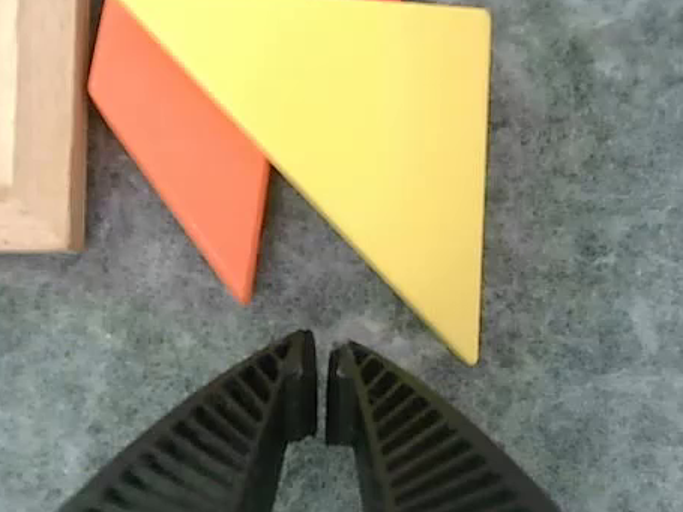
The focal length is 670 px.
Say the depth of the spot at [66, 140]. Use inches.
about 4.8in
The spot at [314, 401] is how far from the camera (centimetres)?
about 12.2cm
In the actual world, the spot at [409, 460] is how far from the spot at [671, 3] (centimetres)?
about 12.1cm
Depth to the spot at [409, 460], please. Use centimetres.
about 9.9cm
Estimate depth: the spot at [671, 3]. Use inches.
about 6.0in
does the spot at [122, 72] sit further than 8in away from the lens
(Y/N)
N
